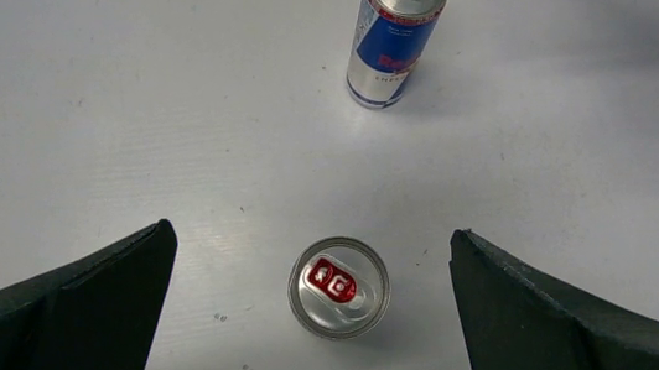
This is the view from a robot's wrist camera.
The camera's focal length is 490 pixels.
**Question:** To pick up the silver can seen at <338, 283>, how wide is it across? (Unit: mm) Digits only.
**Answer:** 50

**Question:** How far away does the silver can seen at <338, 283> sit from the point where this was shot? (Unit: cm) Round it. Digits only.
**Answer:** 24

